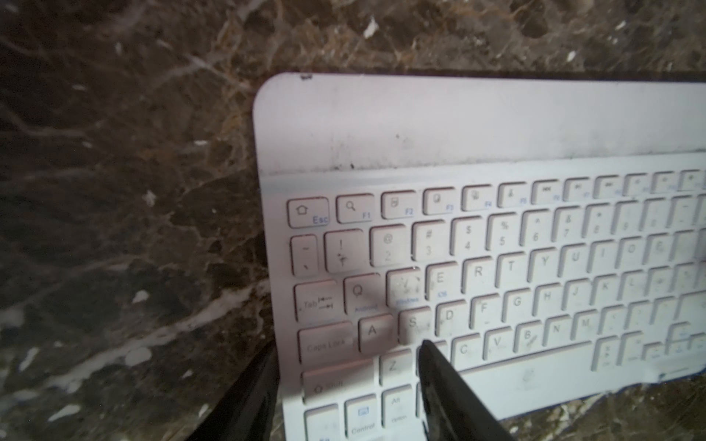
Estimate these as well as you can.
What's the camera's distance to the spot at pixel (122, 42)? I need it in centimetres. Return JSON. -> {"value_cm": 6.7}
Estimate how far the spot at pixel (250, 270) lies from the spot at pixel (138, 180) in the physical scene. I need it in centimetres. Return JSON. -> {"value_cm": 4.2}
Tell me the distance between the camera and the spot at pixel (519, 126). I need it in centimetres. Return JSON. -> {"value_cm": 9.8}
How far into the scene is the spot at pixel (223, 276), counting from the camera? I need it in centimetres. Return JSON. -> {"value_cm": 8.6}
Depth of the spot at pixel (250, 270) from the viewer? I need it in centimetres. Return JSON. -> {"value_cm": 8.7}
Of the spot at pixel (138, 180) and the spot at pixel (524, 96), which is a longer way from the camera? Return JSON. -> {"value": "spot at pixel (524, 96)"}
How far from the camera would you say the spot at pixel (520, 193) is? I need it in centimetres. Return JSON. -> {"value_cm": 10.1}
